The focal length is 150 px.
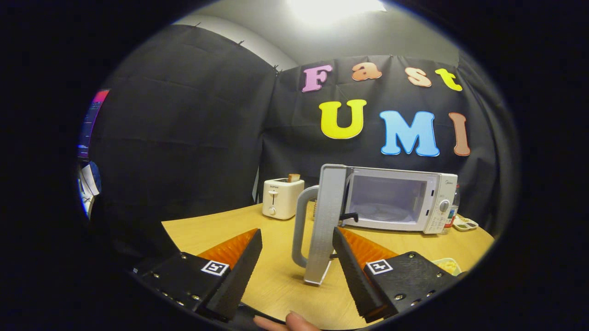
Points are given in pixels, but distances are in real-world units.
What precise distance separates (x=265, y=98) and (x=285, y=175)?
27.79 inches

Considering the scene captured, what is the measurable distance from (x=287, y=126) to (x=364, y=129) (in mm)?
508

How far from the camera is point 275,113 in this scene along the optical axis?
1047mm

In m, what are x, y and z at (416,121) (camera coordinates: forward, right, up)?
(0.583, 0.635, 0.311)

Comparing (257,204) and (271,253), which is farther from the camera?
(257,204)

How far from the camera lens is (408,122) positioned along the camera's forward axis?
0.612 metres

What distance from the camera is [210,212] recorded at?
0.752 meters

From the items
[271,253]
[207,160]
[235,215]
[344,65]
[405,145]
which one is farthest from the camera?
[344,65]

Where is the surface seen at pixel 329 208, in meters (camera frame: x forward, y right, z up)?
(0.160, 0.034, -0.047)

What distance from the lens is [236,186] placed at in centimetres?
90.2

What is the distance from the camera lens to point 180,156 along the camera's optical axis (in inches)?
23.47

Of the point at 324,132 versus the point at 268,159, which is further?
the point at 268,159

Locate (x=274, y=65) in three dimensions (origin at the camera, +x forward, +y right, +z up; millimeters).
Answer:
(1076, -236, 1147)

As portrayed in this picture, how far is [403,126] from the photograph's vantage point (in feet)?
2.061

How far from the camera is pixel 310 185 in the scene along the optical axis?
35.88 inches

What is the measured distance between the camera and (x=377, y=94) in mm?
716

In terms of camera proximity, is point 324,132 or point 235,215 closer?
point 235,215

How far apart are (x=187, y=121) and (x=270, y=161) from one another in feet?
2.071

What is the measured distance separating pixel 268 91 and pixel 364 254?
4.200 ft

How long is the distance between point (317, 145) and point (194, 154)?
2.337ft

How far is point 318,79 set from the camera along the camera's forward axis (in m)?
0.936

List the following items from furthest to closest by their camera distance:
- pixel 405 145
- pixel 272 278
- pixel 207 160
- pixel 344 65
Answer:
pixel 344 65 > pixel 207 160 > pixel 405 145 > pixel 272 278

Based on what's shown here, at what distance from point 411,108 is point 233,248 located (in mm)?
974
